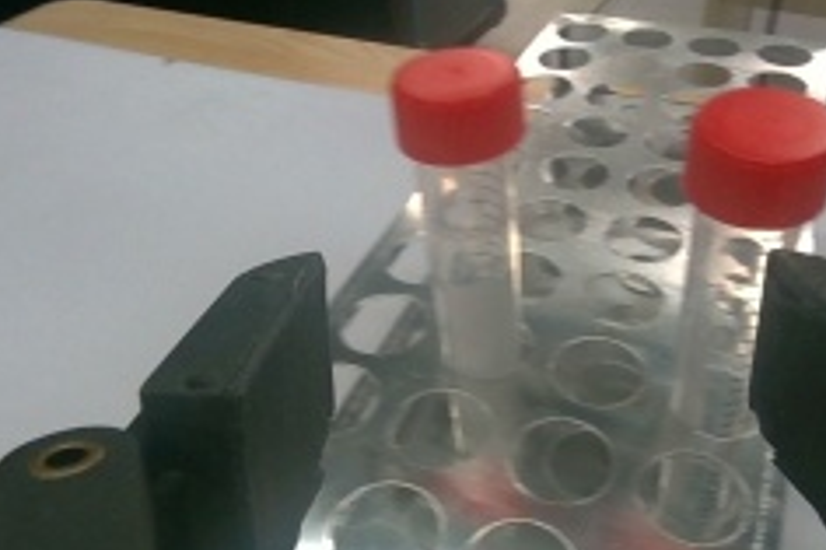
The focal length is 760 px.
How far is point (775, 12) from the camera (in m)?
1.358
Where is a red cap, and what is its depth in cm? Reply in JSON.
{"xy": [456, 85], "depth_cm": 11.6}
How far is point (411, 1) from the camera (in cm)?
157.8
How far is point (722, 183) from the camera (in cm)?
12.8
